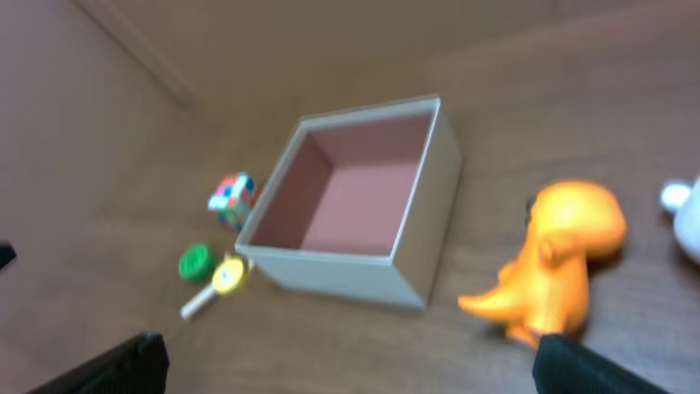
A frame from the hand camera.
The orange dinosaur toy at pixel column 538, row 299 is the goal; which way does the matt white cardboard container at pixel column 342, row 234 move relative to the camera: farther or closer?
[A] farther
[B] closer

B

Please indicate whether the robot's gripper is to the left or right of the orange dinosaur toy at pixel column 538, row 299 in the image.
[A] right
[B] left

B

Going by the photo, to move the orange dinosaur toy at pixel column 538, row 299 to where the matt white cardboard container at pixel column 342, row 234 is, would you go right or left?
[A] right
[B] left

B

In the image, going from the matt white cardboard container at pixel column 342, row 234 to the orange dinosaur toy at pixel column 538, row 299, is the direction up or down?
[A] down
[B] up

A

